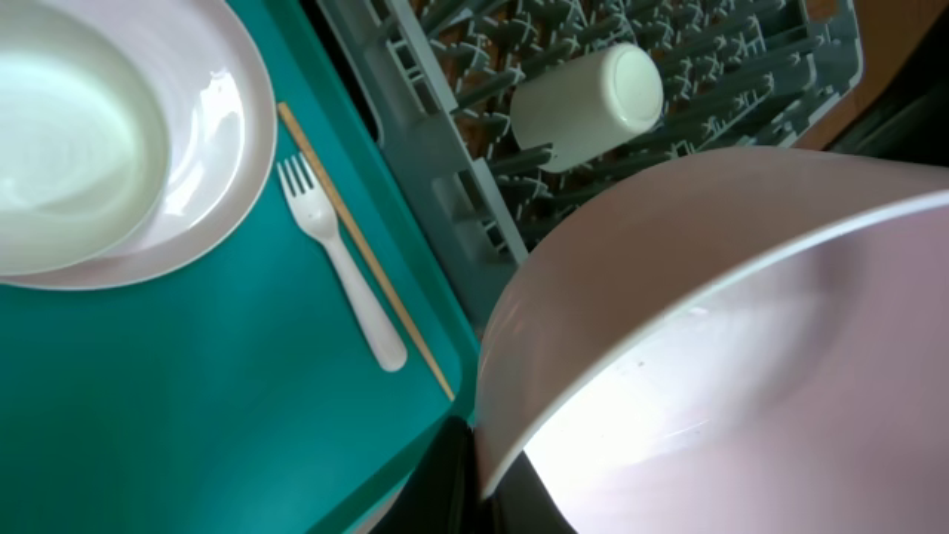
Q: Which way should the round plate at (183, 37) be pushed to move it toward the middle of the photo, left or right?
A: Right
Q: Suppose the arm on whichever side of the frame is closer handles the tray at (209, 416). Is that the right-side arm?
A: No
